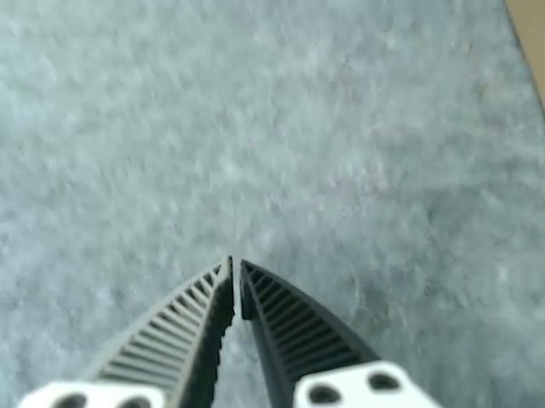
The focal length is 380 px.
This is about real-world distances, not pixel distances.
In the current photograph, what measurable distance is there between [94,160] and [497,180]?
0.180 metres

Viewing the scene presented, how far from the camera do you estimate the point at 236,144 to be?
17.8cm

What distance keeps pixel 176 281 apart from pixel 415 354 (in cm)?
9.8

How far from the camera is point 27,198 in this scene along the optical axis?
0.185 metres

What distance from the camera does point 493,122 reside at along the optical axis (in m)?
0.165

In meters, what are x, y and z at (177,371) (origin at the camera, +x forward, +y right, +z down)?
(0.084, -0.021, 0.036)

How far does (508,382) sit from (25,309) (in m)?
0.195

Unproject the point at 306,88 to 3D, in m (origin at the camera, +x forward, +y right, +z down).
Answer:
(0.182, 0.017, -0.056)

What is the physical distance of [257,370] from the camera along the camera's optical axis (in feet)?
0.486

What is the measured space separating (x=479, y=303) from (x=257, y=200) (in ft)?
0.315

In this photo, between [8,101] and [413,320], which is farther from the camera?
[8,101]

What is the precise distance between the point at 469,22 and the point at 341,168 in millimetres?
95

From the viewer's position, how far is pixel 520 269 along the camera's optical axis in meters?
0.146

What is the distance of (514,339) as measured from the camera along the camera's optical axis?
140 millimetres

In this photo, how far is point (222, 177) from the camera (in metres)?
0.174

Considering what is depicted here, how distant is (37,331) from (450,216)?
17.9 centimetres

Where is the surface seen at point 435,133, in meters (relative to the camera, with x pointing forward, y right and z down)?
(0.167, 0.071, -0.032)

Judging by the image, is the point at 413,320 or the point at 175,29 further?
the point at 175,29

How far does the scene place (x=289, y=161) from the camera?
0.172 meters

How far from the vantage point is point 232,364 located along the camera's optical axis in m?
0.150
